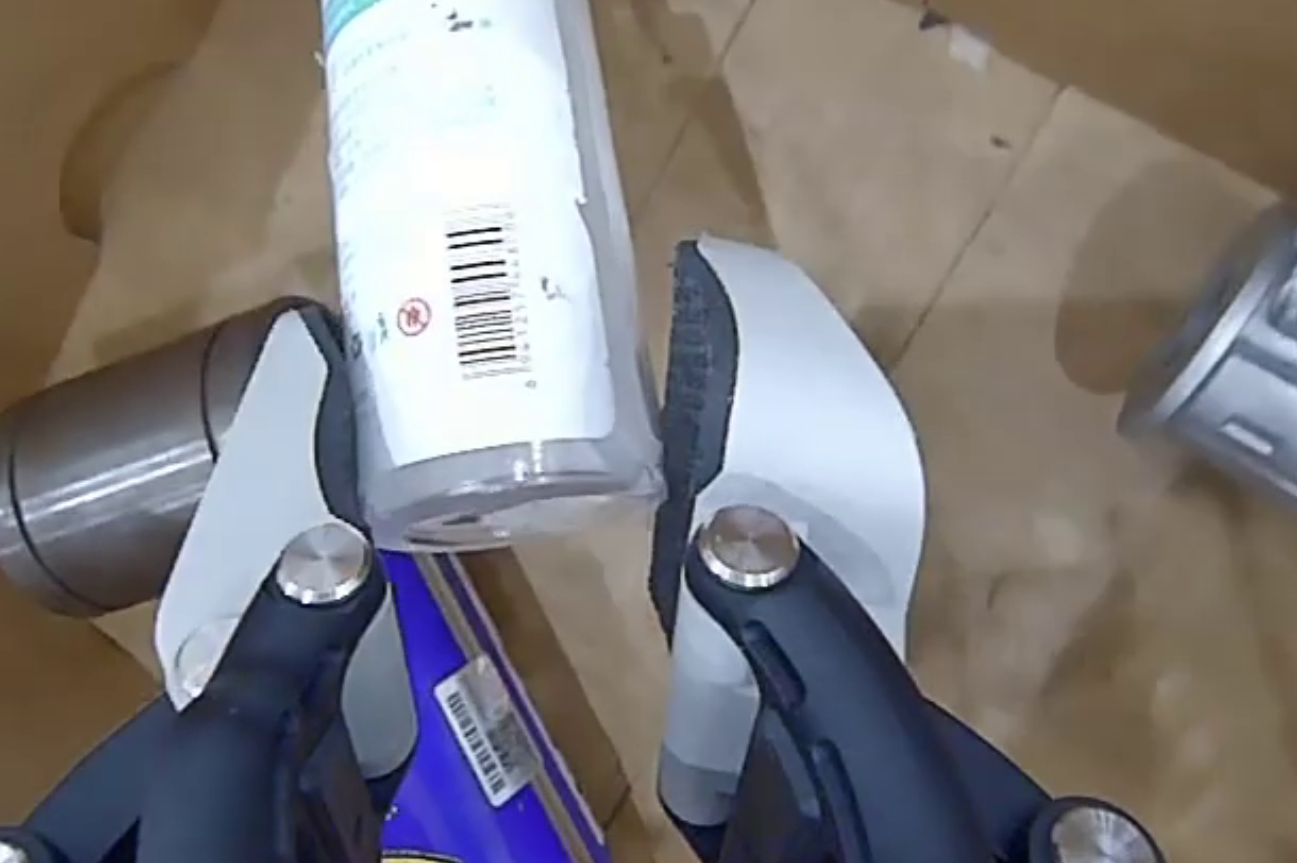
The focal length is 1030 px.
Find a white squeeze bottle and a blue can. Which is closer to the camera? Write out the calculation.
White squeeze bottle: at (477, 198), depth ≈ 11.5 cm
Blue can: at (496, 861), depth ≈ 18.4 cm
Compare the depths: 11.5 < 18.4
Closer: white squeeze bottle
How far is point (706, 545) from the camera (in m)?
0.08
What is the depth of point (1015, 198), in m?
0.19
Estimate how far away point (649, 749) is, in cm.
21.9
